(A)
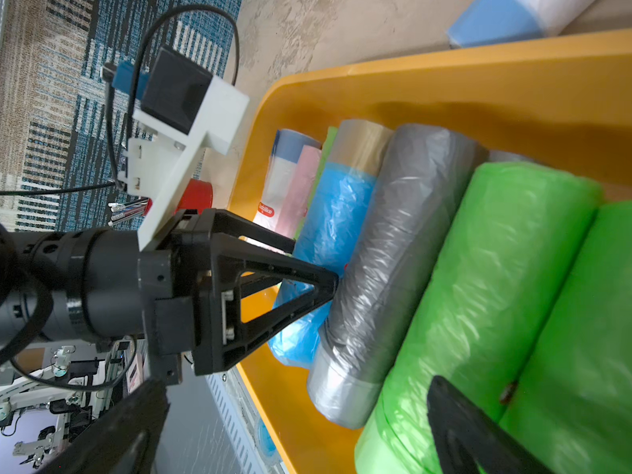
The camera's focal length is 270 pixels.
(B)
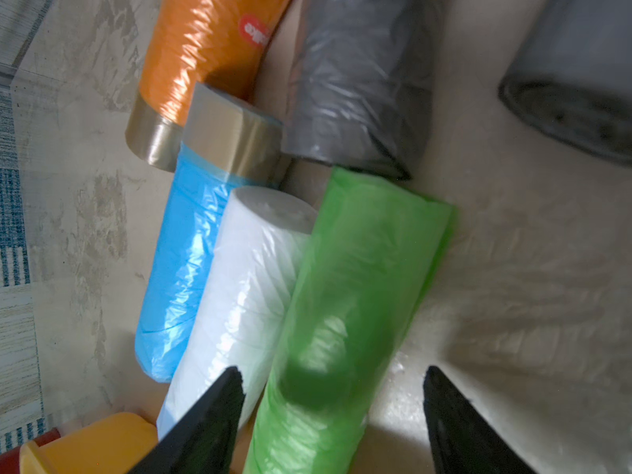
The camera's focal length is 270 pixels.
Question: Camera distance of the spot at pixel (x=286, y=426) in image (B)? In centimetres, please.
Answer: 9.8

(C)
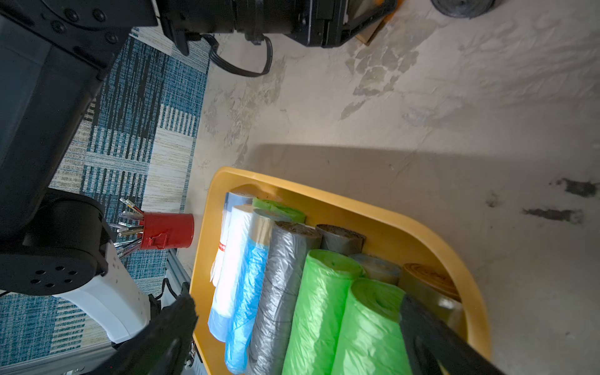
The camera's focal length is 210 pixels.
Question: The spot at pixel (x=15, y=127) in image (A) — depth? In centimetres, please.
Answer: 46.9

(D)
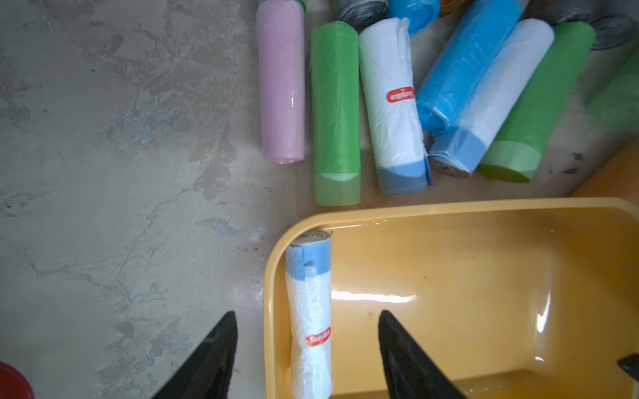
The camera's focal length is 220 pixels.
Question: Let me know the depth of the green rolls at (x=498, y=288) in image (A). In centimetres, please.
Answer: 10.3

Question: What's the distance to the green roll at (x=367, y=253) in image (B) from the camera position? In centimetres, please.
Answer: 7.9

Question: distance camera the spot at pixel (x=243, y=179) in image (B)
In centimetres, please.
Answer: 12.1

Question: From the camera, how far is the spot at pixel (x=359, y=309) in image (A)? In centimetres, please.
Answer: 14.1

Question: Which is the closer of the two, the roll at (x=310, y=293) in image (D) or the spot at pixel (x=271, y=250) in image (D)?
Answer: roll at (x=310, y=293) in image (D)

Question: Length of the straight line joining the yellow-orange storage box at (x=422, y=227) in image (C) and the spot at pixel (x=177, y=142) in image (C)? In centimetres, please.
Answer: 78.3

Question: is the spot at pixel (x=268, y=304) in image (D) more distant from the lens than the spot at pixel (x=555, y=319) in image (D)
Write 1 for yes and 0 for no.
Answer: 0

